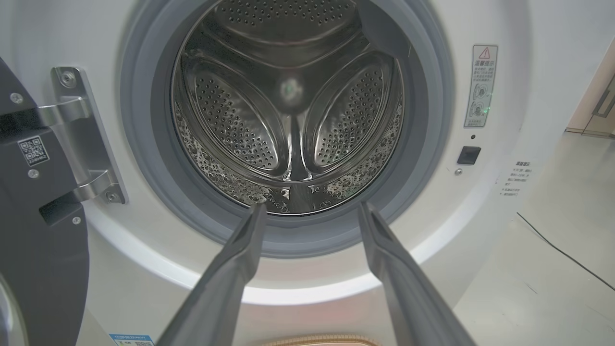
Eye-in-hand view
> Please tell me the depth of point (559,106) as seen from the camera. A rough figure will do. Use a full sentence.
The range from the camera to point (559,106) is 219 mm.
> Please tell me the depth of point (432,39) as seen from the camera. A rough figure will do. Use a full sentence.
The range from the camera to point (432,39) is 190 mm.
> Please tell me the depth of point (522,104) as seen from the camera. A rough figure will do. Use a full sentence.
The range from the camera to point (522,104) is 214 mm.
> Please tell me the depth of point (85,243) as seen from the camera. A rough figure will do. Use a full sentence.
The range from the camera to point (85,243) is 211 mm.
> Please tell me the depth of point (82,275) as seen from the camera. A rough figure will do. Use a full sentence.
The range from the camera to point (82,275) is 211 mm.
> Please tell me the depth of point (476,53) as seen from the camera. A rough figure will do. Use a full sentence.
The range from the camera to point (476,53) is 195 mm.
